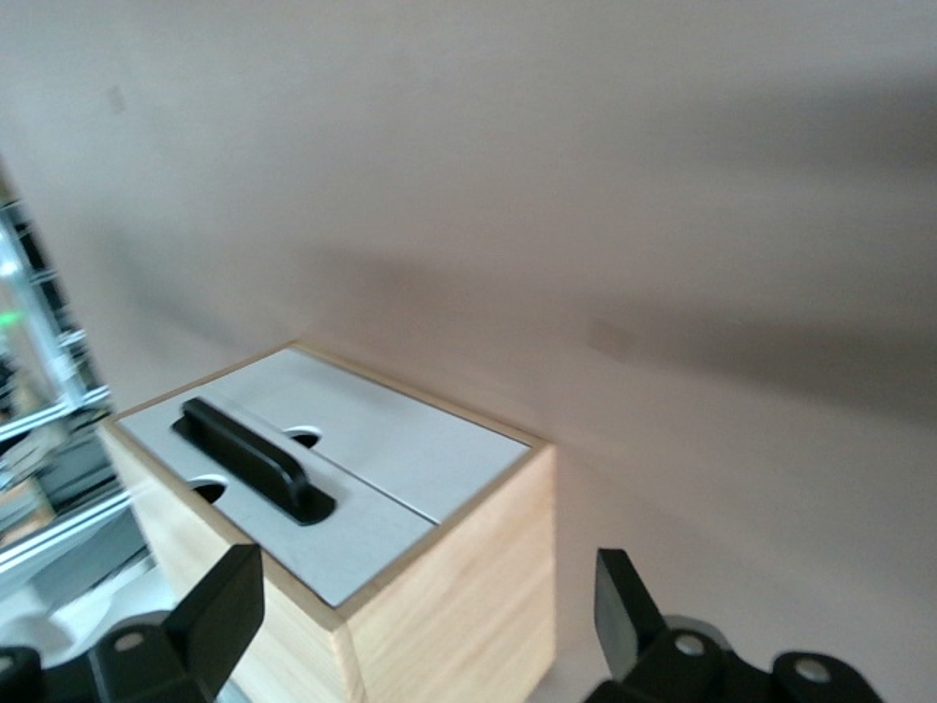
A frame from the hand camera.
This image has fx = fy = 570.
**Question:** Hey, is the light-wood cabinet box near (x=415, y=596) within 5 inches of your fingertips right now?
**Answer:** Nope.

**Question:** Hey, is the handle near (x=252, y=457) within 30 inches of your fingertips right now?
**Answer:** Yep.

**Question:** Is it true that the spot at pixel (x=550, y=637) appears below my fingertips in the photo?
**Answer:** Yep.

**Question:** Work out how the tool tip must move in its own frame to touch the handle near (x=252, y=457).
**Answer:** 5.5 inches to the left, 1.6 inches down, 9.1 inches forward.

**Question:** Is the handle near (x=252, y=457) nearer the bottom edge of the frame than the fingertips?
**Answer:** Nope.

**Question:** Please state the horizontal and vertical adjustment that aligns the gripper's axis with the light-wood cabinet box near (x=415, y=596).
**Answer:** 0.8 inches to the left, 4.1 inches down.

